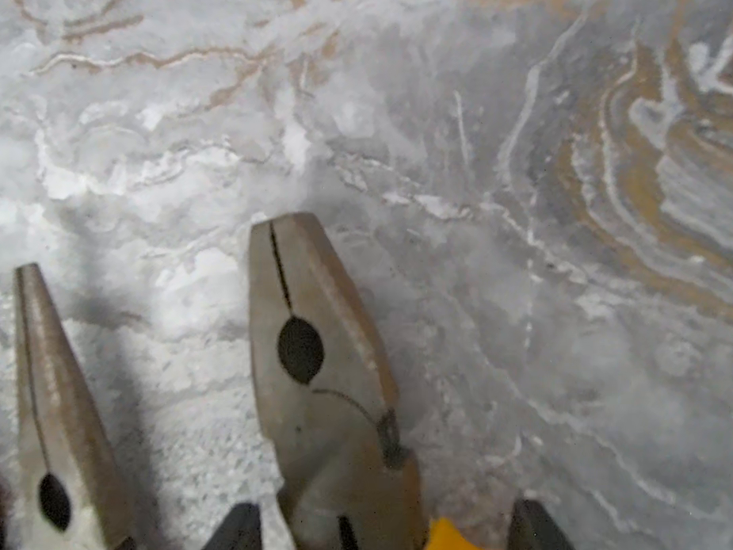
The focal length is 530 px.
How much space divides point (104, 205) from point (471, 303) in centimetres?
8.1

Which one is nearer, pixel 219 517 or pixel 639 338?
pixel 639 338

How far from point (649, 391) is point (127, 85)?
0.116 metres

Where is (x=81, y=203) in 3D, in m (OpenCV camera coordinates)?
(-0.063, -0.015, 0.120)

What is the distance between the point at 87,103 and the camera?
0.118m

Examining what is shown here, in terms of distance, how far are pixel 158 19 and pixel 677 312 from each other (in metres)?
0.113

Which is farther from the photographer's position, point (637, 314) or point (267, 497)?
point (267, 497)

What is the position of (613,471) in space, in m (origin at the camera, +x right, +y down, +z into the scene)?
(0.042, 0.031, 0.091)

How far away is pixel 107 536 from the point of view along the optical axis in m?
0.107

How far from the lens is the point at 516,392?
0.312 feet

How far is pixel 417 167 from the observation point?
97mm

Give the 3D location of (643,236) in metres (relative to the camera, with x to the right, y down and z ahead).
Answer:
(0.047, -0.006, 0.087)

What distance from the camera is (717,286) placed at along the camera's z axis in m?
0.084

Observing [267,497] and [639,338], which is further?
[267,497]

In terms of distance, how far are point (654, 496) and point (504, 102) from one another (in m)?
0.067

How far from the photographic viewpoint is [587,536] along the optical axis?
93mm

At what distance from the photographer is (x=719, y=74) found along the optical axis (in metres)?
0.081

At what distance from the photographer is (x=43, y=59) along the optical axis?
0.396 ft

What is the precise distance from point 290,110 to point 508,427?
6.9 cm

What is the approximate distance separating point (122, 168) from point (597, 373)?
4.03 inches

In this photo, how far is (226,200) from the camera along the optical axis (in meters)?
0.109
